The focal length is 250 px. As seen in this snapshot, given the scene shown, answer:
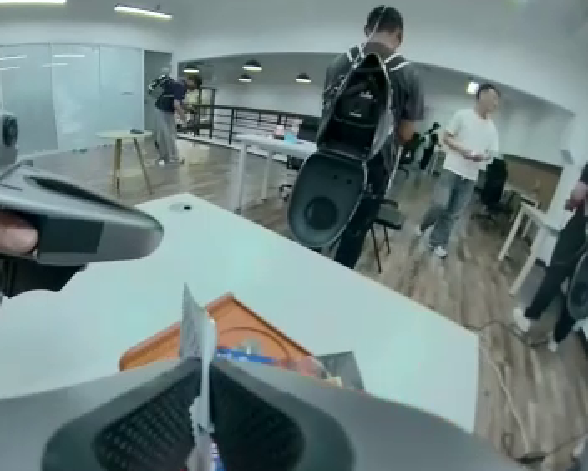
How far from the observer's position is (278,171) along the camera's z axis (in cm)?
412.8

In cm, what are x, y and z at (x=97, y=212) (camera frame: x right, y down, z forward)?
(-9.8, -1.2, 10.1)

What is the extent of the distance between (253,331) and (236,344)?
0.080ft

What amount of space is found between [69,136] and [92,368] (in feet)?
19.03

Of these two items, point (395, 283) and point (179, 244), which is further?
point (395, 283)

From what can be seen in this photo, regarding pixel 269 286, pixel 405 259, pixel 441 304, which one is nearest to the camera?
pixel 269 286

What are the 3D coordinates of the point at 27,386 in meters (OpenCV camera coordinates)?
(-0.273, 0.175, 0.148)

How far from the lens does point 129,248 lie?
0.12m

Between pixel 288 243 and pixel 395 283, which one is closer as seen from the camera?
pixel 288 243

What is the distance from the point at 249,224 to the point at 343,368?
1.513 feet

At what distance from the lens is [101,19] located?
10.234 ft

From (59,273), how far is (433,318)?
55.2 centimetres

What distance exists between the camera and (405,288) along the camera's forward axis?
1994 mm

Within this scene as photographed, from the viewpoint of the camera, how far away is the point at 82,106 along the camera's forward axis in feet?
11.69

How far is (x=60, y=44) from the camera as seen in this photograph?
8.912ft

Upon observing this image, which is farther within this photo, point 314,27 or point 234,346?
point 314,27

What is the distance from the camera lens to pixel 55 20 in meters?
2.42

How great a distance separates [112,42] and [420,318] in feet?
21.23

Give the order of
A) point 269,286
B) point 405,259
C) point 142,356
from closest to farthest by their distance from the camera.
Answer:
point 142,356, point 269,286, point 405,259

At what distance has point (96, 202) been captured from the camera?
115mm

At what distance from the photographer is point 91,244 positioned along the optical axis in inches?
3.91

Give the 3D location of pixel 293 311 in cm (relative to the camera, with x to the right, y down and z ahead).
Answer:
(0.2, 11.8, 39.4)

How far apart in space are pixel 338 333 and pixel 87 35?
633.2cm
